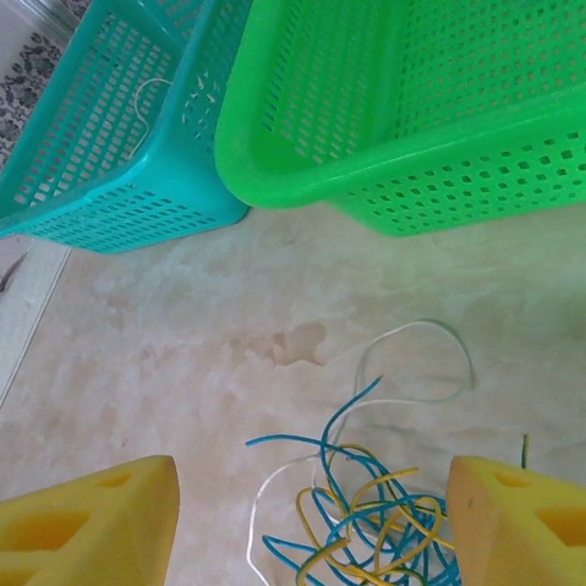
Input: If the image is split into two equal columns numbered 0 and 1 from the right, which holds the teal basket at <78, 195>, column 1 or column 0?
Output: column 1
Input: Would a gripper nudging the green basket at <421, 115> straight to the image's closest side edge push it left or right?
Output: right
